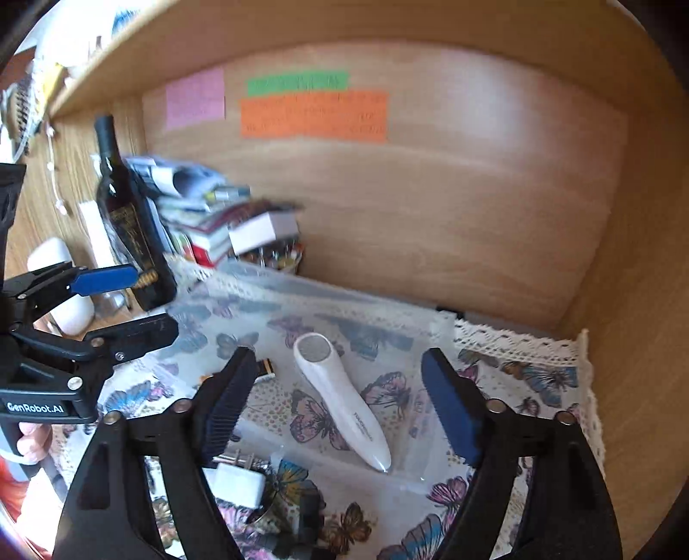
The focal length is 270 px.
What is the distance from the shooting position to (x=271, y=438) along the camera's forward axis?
0.202 meters

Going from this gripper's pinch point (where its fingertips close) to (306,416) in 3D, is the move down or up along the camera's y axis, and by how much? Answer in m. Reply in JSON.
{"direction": "down", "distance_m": 0.084}

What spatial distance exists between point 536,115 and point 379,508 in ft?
1.344

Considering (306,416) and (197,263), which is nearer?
(306,416)

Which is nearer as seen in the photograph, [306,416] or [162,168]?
[306,416]

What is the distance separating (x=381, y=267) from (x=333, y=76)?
26.6 cm

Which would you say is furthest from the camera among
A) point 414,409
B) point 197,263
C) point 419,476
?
point 197,263

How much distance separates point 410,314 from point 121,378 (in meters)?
0.362

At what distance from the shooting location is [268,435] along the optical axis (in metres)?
0.205

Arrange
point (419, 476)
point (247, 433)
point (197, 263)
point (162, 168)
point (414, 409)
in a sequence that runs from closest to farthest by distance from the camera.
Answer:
point (419, 476) → point (247, 433) → point (414, 409) → point (162, 168) → point (197, 263)

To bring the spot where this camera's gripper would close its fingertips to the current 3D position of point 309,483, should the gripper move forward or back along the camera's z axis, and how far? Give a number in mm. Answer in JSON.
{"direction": "forward", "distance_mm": 42}

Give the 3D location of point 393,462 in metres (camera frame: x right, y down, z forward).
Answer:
(0.048, 0.151, 0.187)

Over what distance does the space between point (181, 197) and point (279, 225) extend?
0.145 meters

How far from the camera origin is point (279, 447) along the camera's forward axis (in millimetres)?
196

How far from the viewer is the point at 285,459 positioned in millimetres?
188

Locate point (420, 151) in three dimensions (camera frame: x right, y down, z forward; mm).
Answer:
(95, -154, 267)

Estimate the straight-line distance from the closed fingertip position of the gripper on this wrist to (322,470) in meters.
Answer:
0.128

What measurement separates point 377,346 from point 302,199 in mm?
220

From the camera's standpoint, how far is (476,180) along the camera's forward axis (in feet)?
0.856

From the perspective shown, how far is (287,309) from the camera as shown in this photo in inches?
13.16

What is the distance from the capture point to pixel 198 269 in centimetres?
34.1

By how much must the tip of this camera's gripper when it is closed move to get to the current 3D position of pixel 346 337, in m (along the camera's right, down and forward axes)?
(0.009, 0.023, 0.174)

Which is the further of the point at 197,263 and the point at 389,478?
the point at 197,263

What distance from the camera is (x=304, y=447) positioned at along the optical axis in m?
0.198

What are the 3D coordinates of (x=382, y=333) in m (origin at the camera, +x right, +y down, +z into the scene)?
(0.052, 0.056, 0.305)

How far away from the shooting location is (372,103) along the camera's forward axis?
250 mm

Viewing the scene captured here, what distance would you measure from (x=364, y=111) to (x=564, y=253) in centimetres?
31.2
